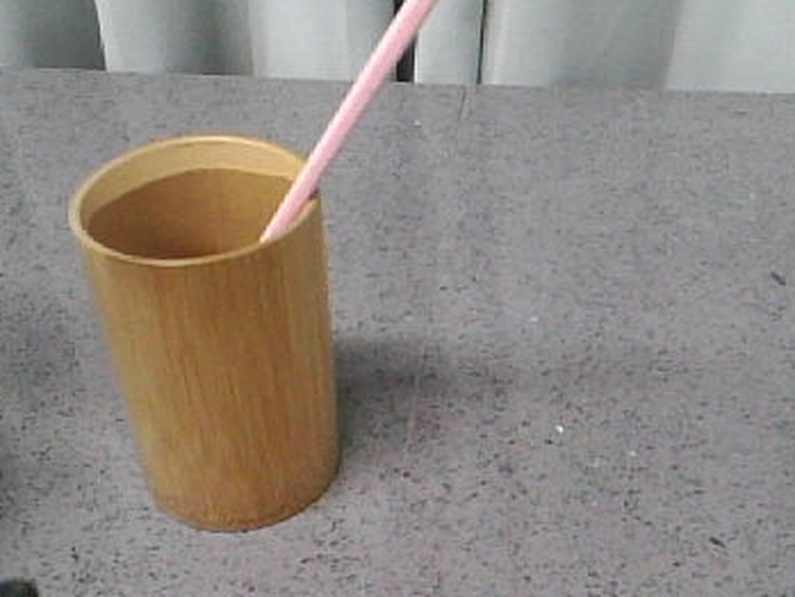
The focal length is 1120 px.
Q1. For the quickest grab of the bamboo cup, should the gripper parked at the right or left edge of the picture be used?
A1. left

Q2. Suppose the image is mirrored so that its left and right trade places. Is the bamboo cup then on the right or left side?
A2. right

